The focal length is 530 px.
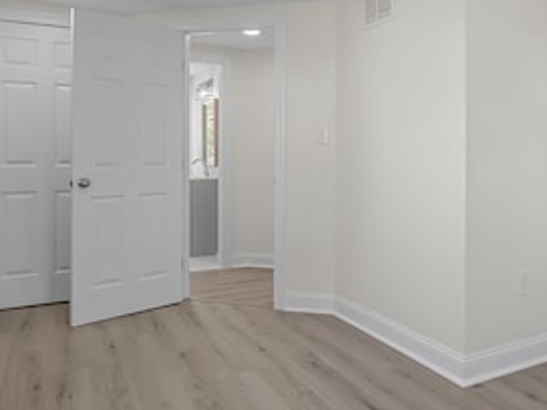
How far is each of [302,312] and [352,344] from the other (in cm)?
74

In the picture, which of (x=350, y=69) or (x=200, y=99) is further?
(x=200, y=99)

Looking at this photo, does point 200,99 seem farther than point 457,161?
Yes

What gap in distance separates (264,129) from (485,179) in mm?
3267

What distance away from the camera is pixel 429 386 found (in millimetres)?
2523

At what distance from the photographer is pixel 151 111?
3.93 m

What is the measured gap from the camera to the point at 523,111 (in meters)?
2.58

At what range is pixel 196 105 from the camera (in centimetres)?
686

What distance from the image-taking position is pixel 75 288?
145 inches

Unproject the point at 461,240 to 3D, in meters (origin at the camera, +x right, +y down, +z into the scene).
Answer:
(0.94, 0.17, 2.49)

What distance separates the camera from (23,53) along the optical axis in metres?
4.06

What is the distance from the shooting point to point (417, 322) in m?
2.86

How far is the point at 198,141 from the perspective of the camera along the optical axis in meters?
6.84

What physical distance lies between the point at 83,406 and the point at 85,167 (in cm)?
164

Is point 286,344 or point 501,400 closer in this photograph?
point 501,400

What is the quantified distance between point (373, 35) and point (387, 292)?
5.21ft

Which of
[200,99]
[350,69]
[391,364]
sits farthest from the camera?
[200,99]

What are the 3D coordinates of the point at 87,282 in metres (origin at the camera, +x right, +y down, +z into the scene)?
(-1.15, 0.48, 3.73)

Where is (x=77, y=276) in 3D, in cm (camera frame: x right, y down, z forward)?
(-119, 44, 369)

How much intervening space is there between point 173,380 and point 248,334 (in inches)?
28.3

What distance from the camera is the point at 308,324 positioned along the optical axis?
3.56 meters

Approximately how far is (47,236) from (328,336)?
224cm

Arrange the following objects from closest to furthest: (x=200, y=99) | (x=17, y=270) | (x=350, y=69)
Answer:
(x=350, y=69) → (x=17, y=270) → (x=200, y=99)
